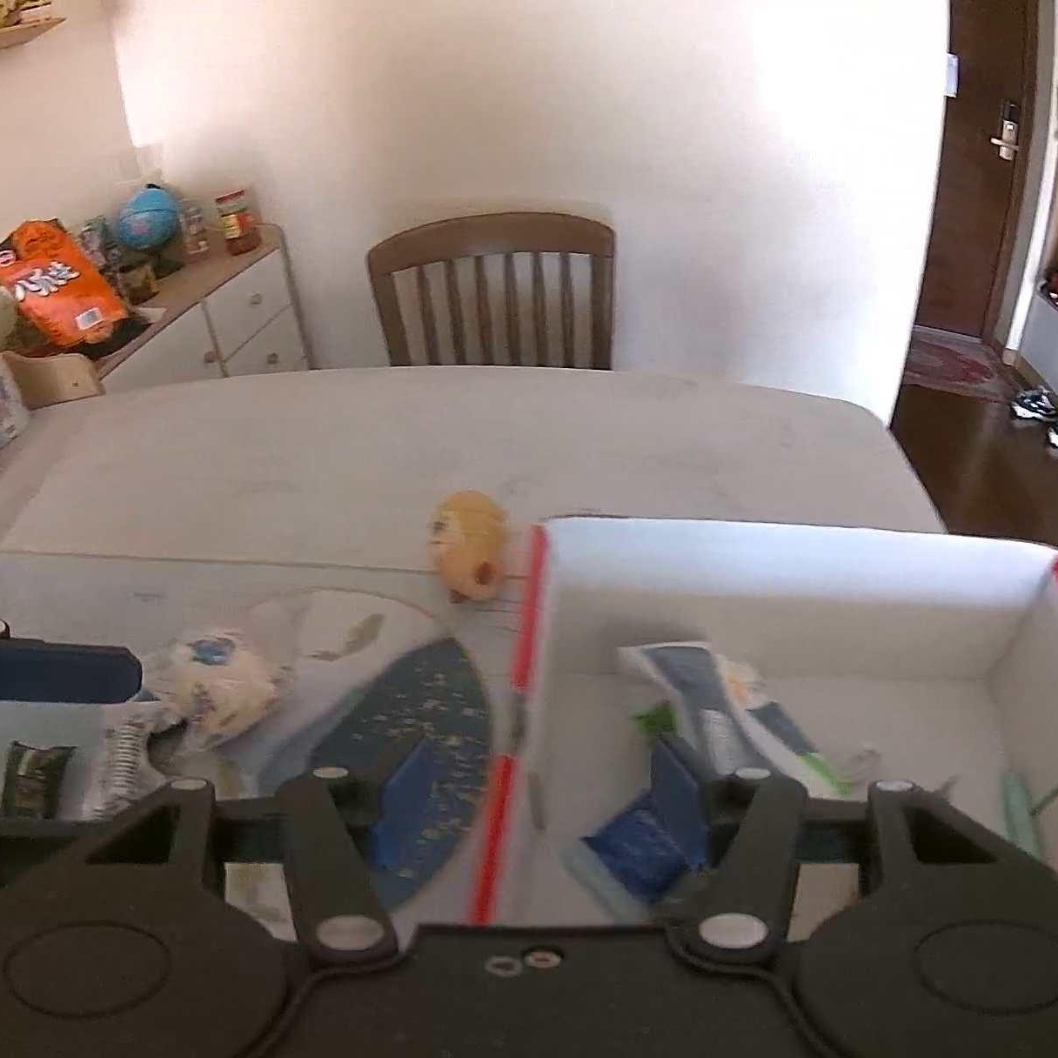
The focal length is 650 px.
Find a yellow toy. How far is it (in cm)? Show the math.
Location: (472, 545)
Endpoints: (430, 547), (503, 547)
Apparent span = 503 - 430 = 73 px
Real span ~ 4.5 cm
Depth = focal length * real span / apparent span = 650 * 4.5 / 73 = 40.1 cm
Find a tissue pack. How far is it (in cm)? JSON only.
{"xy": [720, 697], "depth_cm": 27.9}
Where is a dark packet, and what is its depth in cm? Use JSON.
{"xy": [33, 775], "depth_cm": 29.1}
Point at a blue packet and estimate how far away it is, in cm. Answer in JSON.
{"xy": [638, 849], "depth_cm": 27.7}
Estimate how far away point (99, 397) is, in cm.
72.5
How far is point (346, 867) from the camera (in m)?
0.071
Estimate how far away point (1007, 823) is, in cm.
27.2
